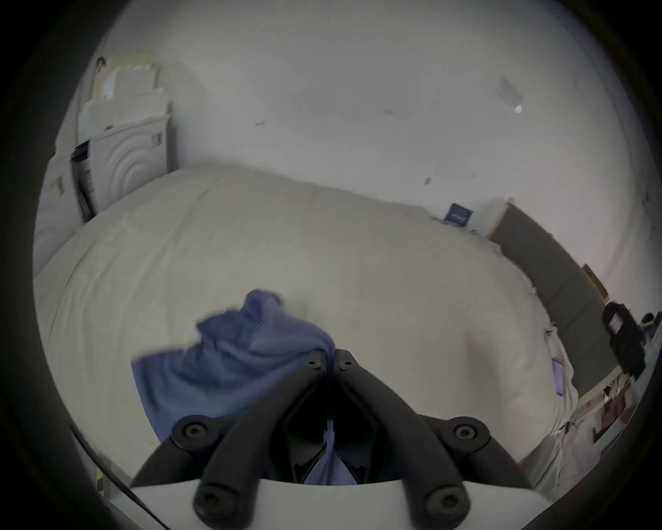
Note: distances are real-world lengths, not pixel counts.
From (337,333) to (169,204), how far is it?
27.33 inches

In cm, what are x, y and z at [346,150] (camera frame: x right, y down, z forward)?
(7.8, -59.6, 90.3)

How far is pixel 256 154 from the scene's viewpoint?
3.059 ft

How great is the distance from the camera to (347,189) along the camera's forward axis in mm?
1039

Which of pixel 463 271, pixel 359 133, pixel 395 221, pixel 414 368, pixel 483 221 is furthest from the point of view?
pixel 483 221

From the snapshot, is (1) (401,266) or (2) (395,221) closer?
(1) (401,266)

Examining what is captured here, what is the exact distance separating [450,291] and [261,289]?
0.499 metres

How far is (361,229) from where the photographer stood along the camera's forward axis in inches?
25.18

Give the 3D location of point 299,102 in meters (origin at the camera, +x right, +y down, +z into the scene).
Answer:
(-0.162, -0.820, 0.751)

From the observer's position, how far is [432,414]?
0.246 meters

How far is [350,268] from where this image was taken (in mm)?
474

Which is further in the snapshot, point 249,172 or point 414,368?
point 249,172

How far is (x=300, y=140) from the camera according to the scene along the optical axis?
34.62 inches

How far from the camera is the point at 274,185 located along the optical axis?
793 mm

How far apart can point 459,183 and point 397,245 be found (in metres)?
0.758

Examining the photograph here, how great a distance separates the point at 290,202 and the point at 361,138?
542 millimetres

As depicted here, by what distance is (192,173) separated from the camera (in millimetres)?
758

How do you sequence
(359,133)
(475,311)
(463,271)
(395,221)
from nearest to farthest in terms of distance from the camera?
(475,311), (463,271), (395,221), (359,133)

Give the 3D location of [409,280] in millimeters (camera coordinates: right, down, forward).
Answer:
(207, 39, 493)

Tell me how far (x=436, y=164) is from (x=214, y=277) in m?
1.141

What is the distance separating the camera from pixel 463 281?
1.817ft

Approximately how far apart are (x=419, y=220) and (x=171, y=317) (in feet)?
3.223

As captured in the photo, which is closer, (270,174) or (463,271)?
(463,271)
